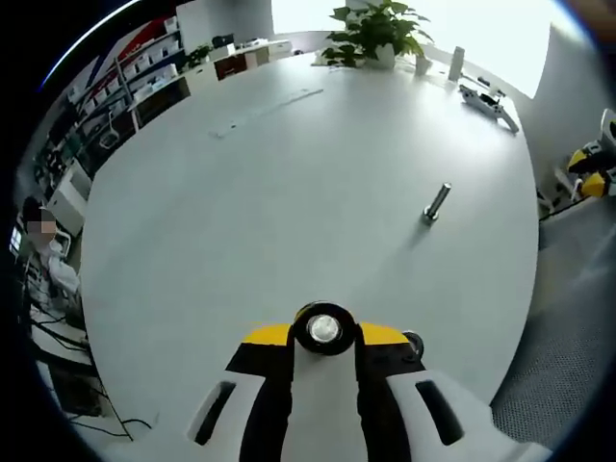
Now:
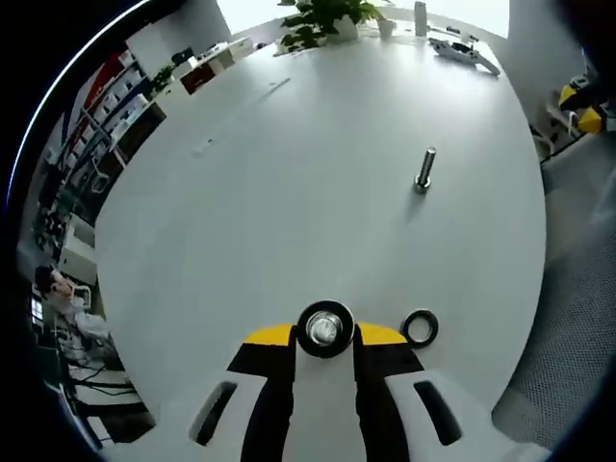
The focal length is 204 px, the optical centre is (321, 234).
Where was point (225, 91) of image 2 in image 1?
[256, 86]
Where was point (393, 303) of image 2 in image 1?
[384, 322]
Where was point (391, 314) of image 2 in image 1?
hidden
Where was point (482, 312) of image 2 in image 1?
[466, 345]
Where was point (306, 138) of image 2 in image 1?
[328, 149]
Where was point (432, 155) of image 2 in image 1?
[447, 190]
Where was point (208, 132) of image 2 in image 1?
[231, 119]
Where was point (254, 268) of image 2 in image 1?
[250, 259]
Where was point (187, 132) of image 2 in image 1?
[209, 113]
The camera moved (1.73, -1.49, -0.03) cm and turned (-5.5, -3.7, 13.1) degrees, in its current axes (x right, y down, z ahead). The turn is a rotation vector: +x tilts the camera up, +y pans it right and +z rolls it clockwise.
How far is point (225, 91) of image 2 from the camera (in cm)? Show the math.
In image 1: (256, 86)
Lens distortion: too large to triangulate
Estimated depth ≈ 47.3 cm
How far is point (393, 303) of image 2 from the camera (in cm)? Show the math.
In image 1: (384, 322)
Lens distortion: too large to triangulate
Estimated depth ≈ 16.7 cm
